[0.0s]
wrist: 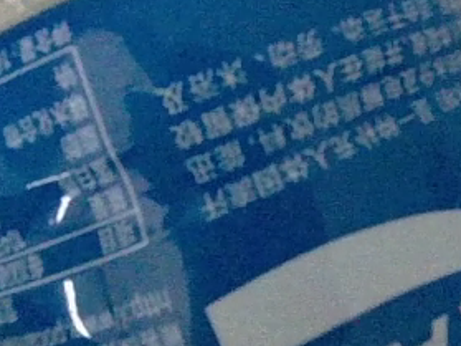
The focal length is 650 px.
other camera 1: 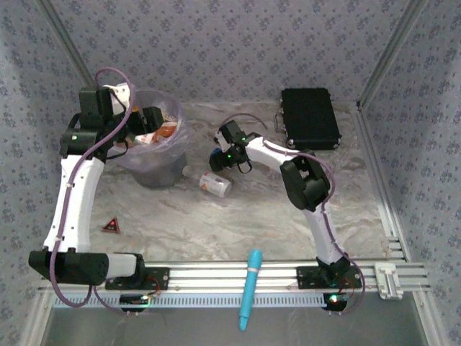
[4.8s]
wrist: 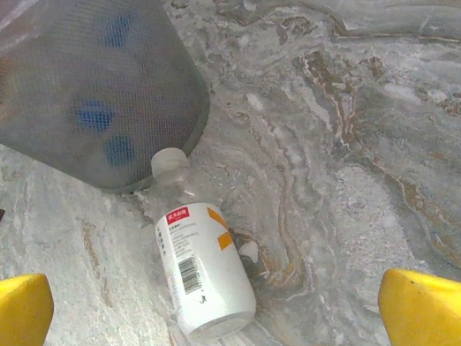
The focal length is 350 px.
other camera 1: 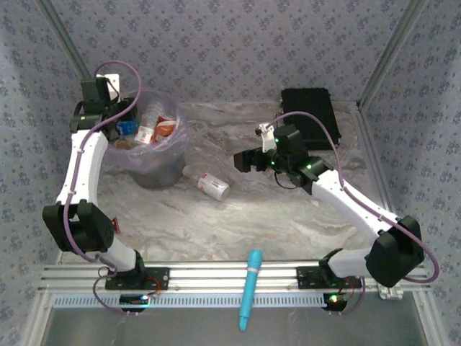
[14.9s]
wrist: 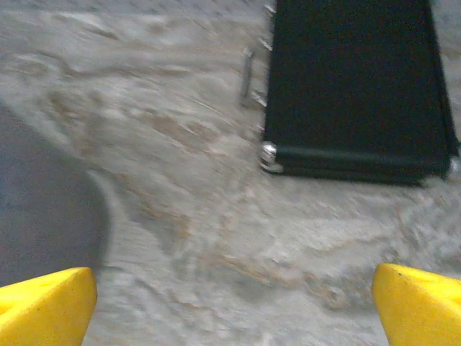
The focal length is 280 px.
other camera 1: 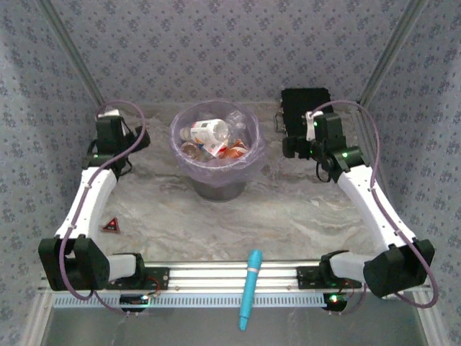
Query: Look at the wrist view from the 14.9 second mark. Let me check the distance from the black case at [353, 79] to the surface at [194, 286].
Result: about 298 mm
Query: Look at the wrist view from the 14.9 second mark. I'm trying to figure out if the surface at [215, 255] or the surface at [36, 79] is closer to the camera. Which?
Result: the surface at [215, 255]
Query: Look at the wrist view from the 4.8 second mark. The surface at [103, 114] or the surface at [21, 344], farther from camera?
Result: the surface at [103, 114]
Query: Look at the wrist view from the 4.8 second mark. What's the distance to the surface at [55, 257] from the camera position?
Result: about 425 mm
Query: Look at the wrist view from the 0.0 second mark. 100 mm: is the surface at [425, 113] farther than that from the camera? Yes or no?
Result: no
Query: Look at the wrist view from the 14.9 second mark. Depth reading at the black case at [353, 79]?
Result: about 324 mm
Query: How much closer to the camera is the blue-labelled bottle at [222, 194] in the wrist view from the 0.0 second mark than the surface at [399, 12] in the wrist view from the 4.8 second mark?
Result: 340 mm
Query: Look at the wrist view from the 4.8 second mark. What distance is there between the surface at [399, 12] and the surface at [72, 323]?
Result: about 508 mm
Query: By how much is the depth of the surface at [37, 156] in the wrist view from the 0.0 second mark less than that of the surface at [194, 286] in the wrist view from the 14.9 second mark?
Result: 255 mm
